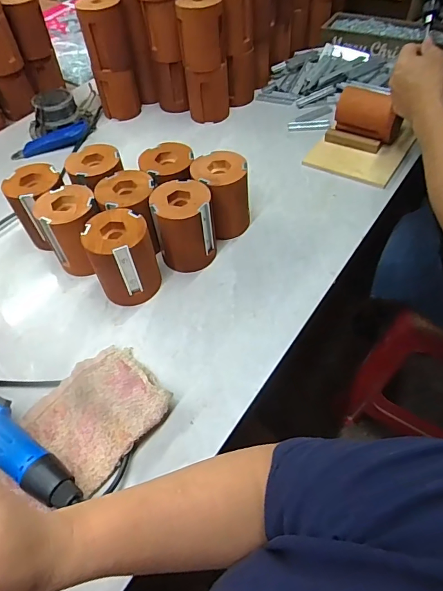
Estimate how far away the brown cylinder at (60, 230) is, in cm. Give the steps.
Endpoints: (71, 184), (71, 275)
Physical size ≈ 12.5 cm
Size in pixels = 275 - 184 = 91 px
Focal length ≈ 410 px
Depth = focal length * physical size / size in pixels = 410 * 12.5 / 91 = 56.3 cm
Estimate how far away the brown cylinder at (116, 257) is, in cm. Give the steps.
Endpoints: (106, 210), (137, 305)
Physical size ≈ 12.8 cm
Size in pixels = sqrt((137 - 106)^2 + (305 - 210)^2) = 100 px
Depth = focal length * physical size / size in pixels = 410 * 12.8 / 100 = 52.5 cm
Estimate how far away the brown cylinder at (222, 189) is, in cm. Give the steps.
Endpoints: (212, 152), (244, 232)
Physical size ≈ 12.4 cm
Size in pixels = sqrt((244 - 212)^2 + (232 - 152)^2) = 86 px
Depth = focal length * physical size / size in pixels = 410 * 12.4 / 86 = 59.1 cm
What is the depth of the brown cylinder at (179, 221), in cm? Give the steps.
Endpoints: (183, 180), (182, 272)
Physical size ≈ 12.5 cm
Size in pixels = sqrt((183 - 182)^2 + (272 - 180)^2) = 92 px
Depth = focal length * physical size / size in pixels = 410 * 12.5 / 92 = 55.7 cm
